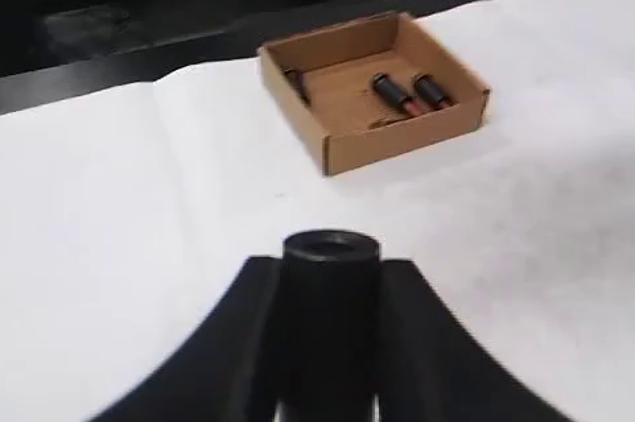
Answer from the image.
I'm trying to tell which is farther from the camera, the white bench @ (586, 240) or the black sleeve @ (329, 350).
The white bench is more distant.
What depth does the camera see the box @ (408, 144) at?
Estimated at 0.538 meters.
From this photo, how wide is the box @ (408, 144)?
About 0.164 meters, judging by the image.
